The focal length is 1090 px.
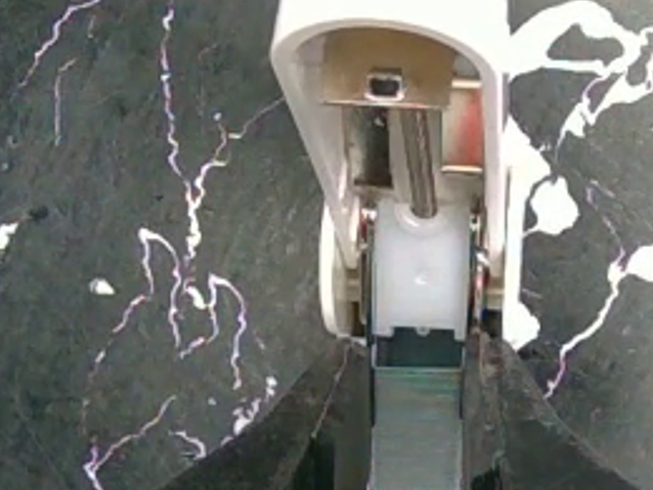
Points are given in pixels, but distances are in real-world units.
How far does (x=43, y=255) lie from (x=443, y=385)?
0.232 ft

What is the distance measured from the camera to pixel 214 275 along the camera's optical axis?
0.18 meters

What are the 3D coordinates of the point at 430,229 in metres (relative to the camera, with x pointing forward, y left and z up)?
(0.146, -0.014, 0.002)

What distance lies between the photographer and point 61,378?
187mm

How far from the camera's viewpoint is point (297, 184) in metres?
0.17

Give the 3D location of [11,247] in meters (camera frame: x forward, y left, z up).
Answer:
(0.184, 0.050, 0.000)

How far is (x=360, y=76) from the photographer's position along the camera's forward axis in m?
0.11

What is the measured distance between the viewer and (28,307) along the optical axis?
18.5cm

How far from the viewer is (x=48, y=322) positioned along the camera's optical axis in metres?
0.18

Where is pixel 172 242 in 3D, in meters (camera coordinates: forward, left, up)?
(0.178, 0.024, 0.000)

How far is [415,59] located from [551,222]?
6.3cm

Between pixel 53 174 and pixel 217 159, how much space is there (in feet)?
0.09

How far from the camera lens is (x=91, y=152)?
17.8 centimetres

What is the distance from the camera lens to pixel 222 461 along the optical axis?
3.99 inches

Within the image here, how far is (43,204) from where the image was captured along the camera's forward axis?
181mm

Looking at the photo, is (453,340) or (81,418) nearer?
(453,340)

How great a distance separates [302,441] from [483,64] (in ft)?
0.13

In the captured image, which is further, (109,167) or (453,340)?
(109,167)

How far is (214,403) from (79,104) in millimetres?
52

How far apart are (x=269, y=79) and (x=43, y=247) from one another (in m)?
0.05
